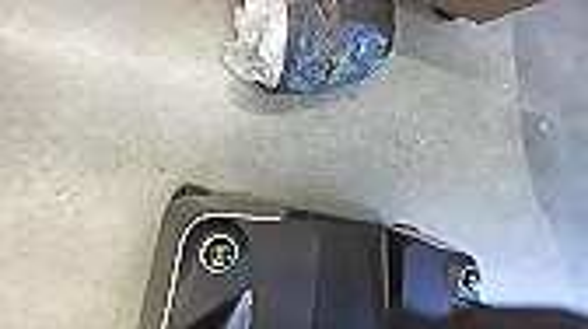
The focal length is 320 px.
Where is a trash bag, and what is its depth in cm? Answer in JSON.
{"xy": [309, 43], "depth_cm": 64.1}
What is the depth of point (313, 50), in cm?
65.3
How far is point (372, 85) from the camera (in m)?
0.948
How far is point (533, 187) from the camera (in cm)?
128.5
